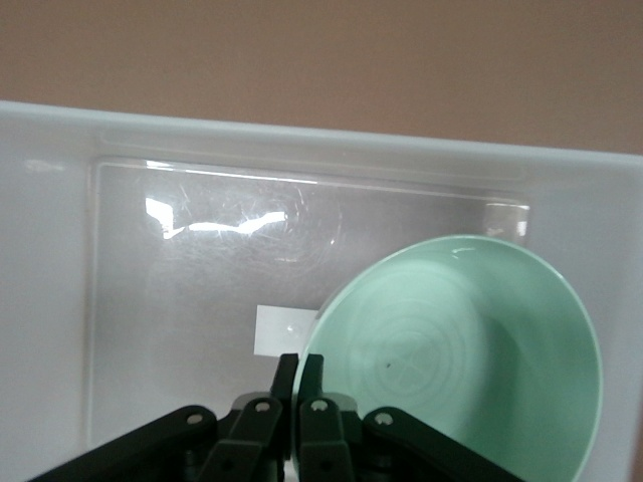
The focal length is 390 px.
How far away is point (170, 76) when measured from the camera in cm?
25.7

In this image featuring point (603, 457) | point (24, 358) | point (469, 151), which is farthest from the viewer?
point (24, 358)

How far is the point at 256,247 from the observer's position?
26.5 cm

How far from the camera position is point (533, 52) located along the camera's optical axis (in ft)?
0.821

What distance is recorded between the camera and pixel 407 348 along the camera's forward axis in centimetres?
18.6

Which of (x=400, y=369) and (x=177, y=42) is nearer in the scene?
(x=400, y=369)

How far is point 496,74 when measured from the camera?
25.2 cm

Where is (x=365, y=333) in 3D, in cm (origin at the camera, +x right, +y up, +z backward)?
(1.9, -4.2, -18.3)

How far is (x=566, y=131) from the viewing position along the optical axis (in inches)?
10.00

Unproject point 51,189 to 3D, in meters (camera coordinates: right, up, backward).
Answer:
(-0.164, 0.034, -0.231)

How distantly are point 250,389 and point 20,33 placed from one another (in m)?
0.285

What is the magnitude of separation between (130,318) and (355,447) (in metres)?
0.219

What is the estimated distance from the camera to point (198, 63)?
256mm

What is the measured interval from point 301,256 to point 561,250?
0.159 metres

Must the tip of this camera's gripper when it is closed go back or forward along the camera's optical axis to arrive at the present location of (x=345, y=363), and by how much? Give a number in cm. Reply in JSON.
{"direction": "forward", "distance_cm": 2.0}

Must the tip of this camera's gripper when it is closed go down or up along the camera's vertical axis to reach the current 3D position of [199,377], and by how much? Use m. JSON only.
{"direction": "down", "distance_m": 0.031}

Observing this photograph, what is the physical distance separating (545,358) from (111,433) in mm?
289

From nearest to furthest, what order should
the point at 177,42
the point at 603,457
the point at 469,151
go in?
the point at 469,151, the point at 603,457, the point at 177,42

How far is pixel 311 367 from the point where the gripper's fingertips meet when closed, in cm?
2.4

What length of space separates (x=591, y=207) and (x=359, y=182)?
131 millimetres

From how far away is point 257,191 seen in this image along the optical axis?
0.261m

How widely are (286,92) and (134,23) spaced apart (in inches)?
4.36

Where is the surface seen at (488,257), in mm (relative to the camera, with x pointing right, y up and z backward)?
(69, -5, -163)

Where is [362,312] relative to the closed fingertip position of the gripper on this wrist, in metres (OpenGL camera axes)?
(0.028, 0.031, -0.017)

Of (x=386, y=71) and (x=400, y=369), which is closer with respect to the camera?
(x=400, y=369)

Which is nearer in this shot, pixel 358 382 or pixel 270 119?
pixel 358 382

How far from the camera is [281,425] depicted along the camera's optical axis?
12.0 centimetres
